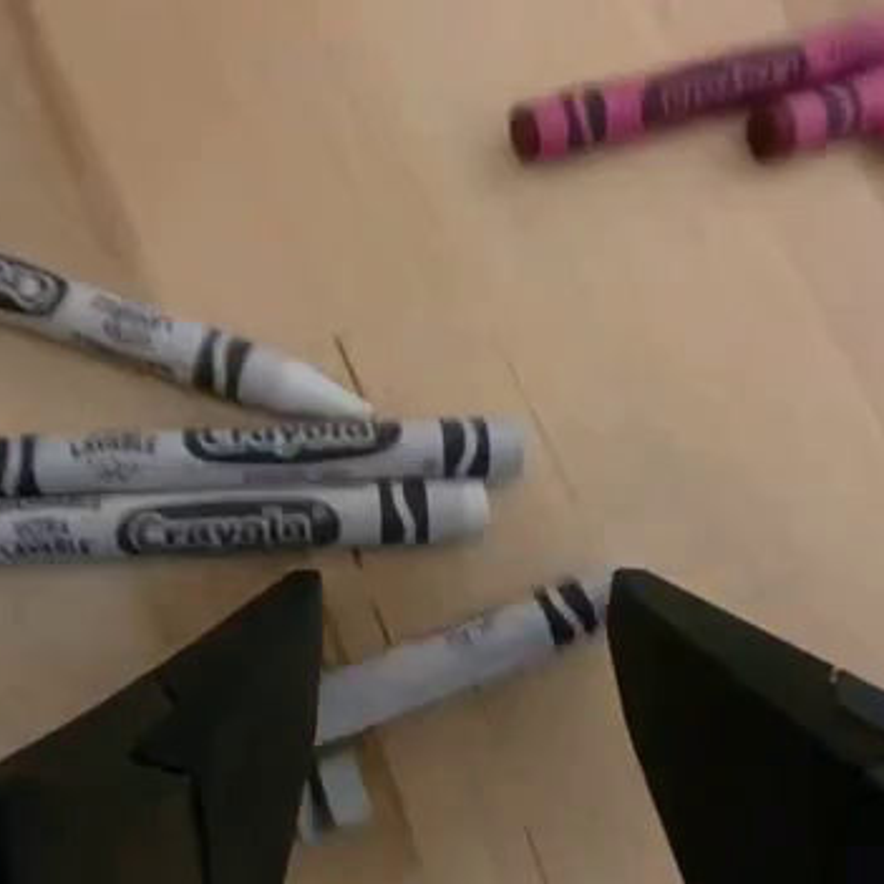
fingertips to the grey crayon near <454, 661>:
1 cm
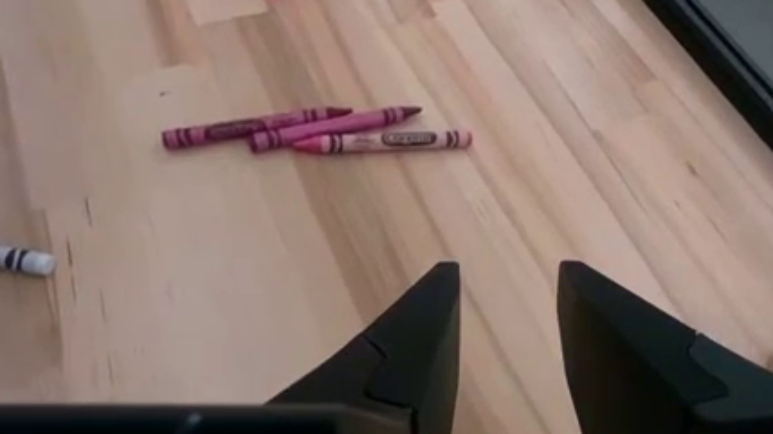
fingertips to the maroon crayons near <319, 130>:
21 cm
